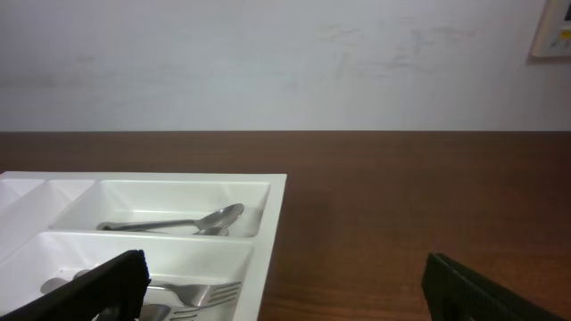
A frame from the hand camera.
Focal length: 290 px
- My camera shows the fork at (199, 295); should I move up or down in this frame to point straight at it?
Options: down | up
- down
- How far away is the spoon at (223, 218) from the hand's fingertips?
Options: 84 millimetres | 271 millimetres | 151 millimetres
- 271 millimetres
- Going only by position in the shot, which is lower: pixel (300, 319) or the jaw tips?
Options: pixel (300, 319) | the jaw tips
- pixel (300, 319)
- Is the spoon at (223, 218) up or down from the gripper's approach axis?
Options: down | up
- down
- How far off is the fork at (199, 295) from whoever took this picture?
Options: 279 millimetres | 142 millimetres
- 279 millimetres
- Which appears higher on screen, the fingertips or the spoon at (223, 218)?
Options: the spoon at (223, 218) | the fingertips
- the spoon at (223, 218)
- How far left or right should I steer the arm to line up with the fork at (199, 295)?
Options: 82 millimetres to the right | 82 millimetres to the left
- 82 millimetres to the left
